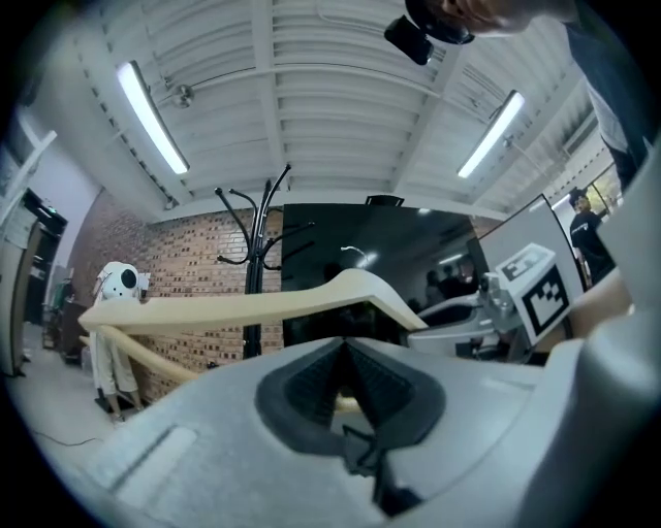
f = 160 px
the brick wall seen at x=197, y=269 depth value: 4.1 feet
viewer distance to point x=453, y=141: 4.2 feet
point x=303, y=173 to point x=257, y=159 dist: 1.8 feet
